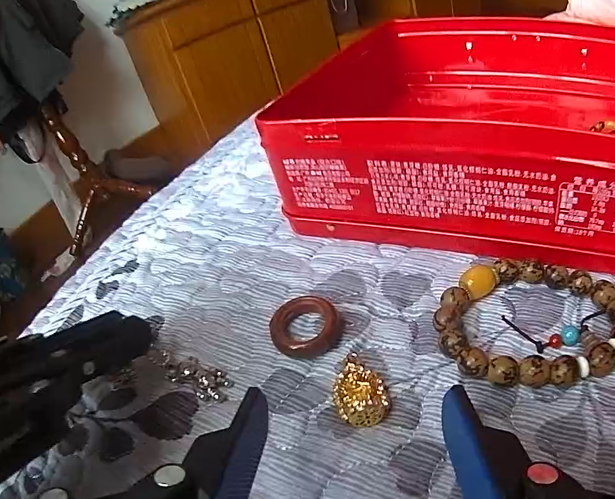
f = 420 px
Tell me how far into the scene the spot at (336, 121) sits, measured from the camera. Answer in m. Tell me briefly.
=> The depth is 0.167 metres.
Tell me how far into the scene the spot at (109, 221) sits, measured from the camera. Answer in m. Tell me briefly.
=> The depth is 1.504 metres.
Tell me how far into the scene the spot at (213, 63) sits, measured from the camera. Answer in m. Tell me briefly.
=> The depth is 1.450 metres.
